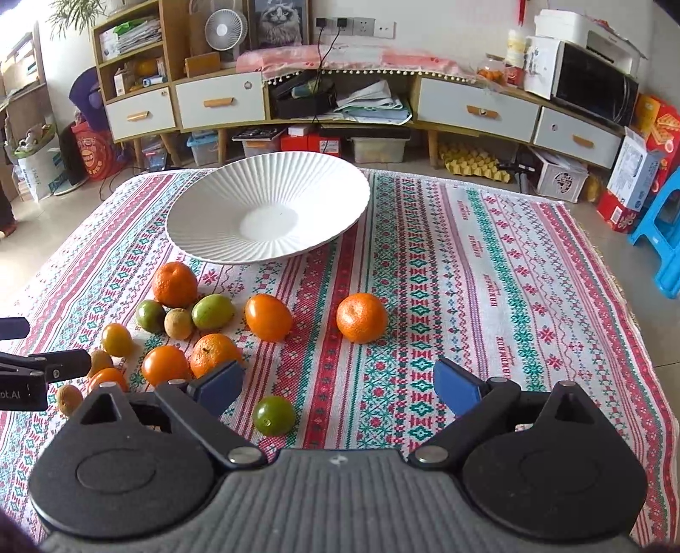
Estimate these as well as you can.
(1) Quick one: point (x=353, y=229) or point (x=145, y=305), which is farther out from the camera?
Solution: Ranking point (x=145, y=305) and point (x=353, y=229) by depth, the farther comes out as point (x=353, y=229).
(2) How much farther than point (x=205, y=323) is point (x=551, y=269) from the camera?
Solution: Relative to point (x=205, y=323), point (x=551, y=269) is further back by 6.2cm.
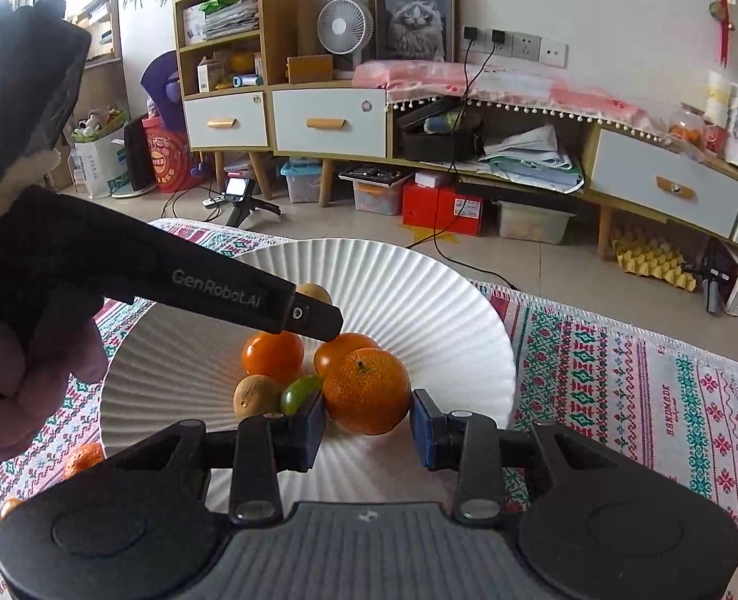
(3) Quick one: point (x=629, y=247) or point (x=421, y=352), which is farther out from the camera?
Solution: Ranking point (x=421, y=352) and point (x=629, y=247) by depth, the farther comes out as point (x=629, y=247).
(4) How much farther than point (x=207, y=400) is point (x=133, y=41) from the camera?
Solution: Relative to point (x=207, y=400), point (x=133, y=41) is further back by 110.3cm.
